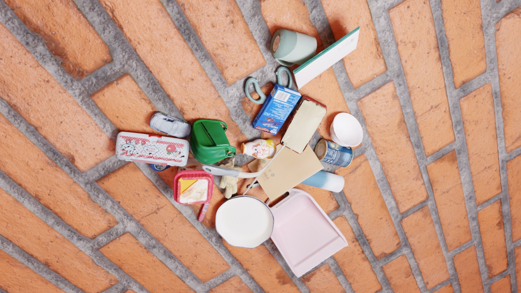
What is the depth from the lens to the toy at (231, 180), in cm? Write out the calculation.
Opposite edges: (230, 157), (230, 197)
True span across the line of sight ≈ 13.0 cm
Span in pixels = 197 - 157 = 40 px
Focal length ≈ 370 px
Distance = focal length * true span / span in pixels = 370 * 13.0 / 40 = 120.2 cm
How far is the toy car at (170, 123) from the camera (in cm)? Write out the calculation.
Opposite edges: (151, 118), (190, 132)
True span across the line of sight ≈ 12.1 cm
Span in pixels = sqrt((190 - 151)^2 + (132 - 118)^2) = 41 px
Distance = focal length * true span / span in pixels = 370 * 12.1 / 41 = 109.2 cm
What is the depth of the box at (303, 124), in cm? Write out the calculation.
Opposite edges: (316, 100), (288, 147)
True span across the line of sight ≈ 16.9 cm
Span in pixels = sqrt((316 - 288)^2 + (147 - 100)^2) = 55 px
Distance = focal length * true span / span in pixels = 370 * 16.9 / 55 = 113.7 cm
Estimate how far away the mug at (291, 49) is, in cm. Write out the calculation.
Opposite edges: (270, 47), (316, 47)
True span across the line of sight ≈ 12.9 cm
Span in pixels = 316 - 270 = 46 px
Distance = focal length * true span / span in pixels = 370 * 12.9 / 46 = 103.8 cm
